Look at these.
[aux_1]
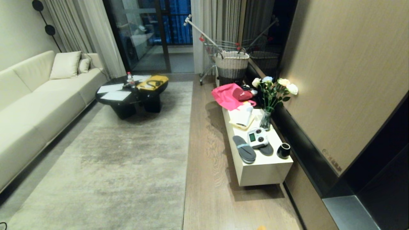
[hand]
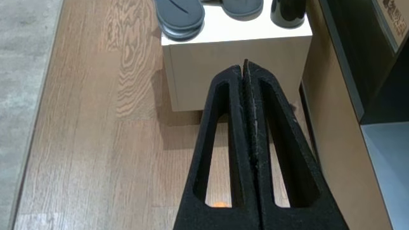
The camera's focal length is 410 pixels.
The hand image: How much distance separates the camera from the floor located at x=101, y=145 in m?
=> Approx. 1.299m.
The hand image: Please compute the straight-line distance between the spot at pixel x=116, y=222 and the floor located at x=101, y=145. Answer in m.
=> Approx. 0.263m.
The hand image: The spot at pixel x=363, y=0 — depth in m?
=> Approx. 0.835m.
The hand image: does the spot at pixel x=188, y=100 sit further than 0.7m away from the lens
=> Yep.
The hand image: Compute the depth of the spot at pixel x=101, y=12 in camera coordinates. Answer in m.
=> Approx. 1.640m.
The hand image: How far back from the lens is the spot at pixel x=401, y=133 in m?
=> Approx. 0.870m.
